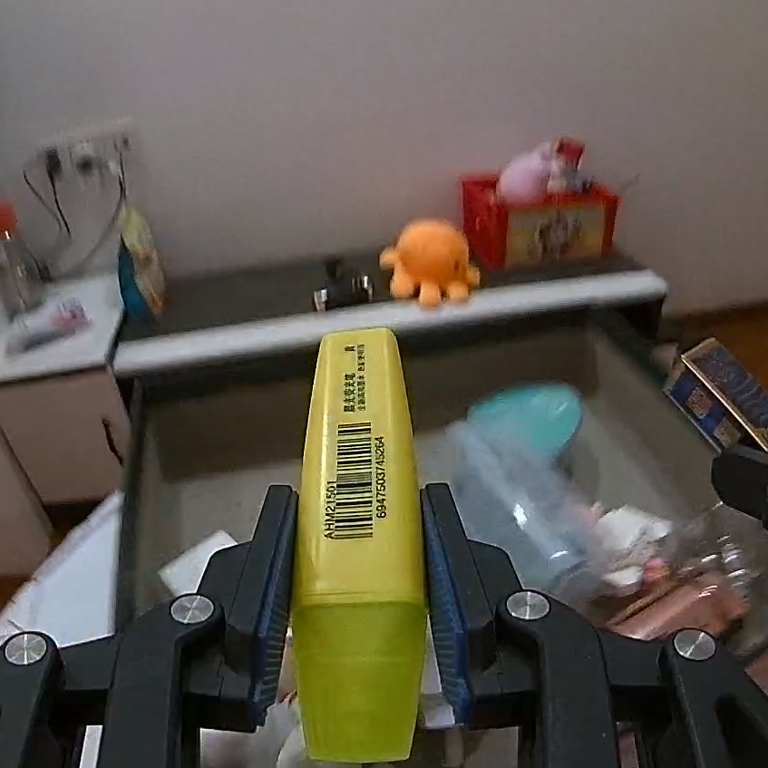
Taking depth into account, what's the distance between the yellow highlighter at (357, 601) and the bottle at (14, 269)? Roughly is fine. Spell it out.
One hundred twenty-four centimetres
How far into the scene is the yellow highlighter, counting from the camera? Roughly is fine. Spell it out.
Nine centimetres
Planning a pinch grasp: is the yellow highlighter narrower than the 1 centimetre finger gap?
No
